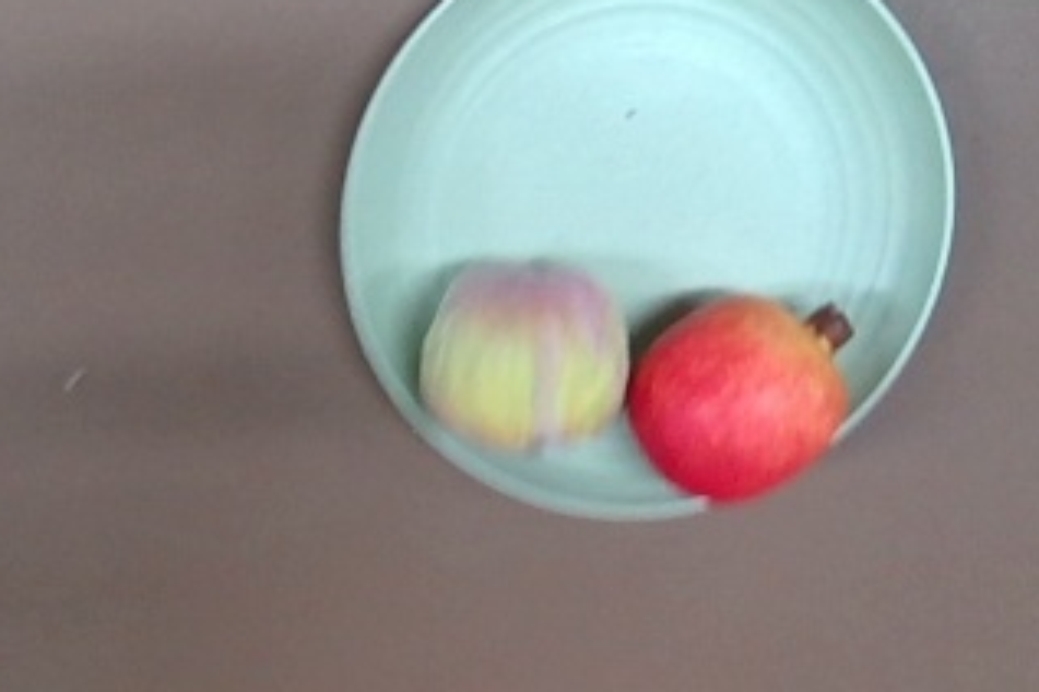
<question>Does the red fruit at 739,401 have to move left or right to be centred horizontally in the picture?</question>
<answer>Left.</answer>
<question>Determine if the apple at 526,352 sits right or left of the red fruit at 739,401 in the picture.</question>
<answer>Left.</answer>
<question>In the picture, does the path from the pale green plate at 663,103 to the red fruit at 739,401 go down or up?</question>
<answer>Down.</answer>
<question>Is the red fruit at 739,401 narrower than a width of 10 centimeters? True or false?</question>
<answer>True.</answer>
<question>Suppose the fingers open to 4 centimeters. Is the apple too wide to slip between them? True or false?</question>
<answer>True.</answer>
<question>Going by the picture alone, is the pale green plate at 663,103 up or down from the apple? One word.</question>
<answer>Up.</answer>
